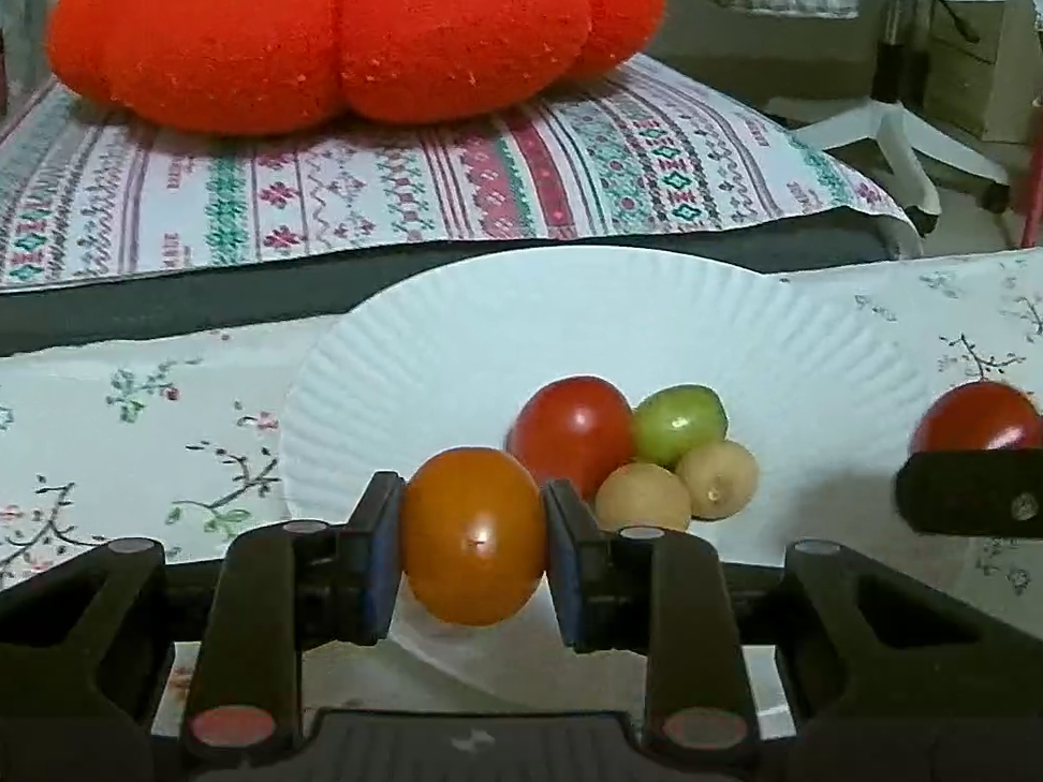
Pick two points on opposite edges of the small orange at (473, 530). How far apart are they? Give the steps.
Actual size ≈ 3.2 cm
Edges: (473, 447), (473, 625)
Size in the image = 625 - 447 = 178 px
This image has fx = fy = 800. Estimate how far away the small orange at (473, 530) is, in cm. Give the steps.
Depth = focal length × actual size / size in the image = 800 × 3.2 / 178 = 14.4 cm
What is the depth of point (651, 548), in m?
0.104
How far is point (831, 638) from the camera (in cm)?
7.1
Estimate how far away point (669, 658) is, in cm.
7.2
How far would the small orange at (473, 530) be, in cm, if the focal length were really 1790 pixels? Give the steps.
Depth = focal length × actual size / size in the image = 1790 × 3.2 / 178 = 32.2 cm
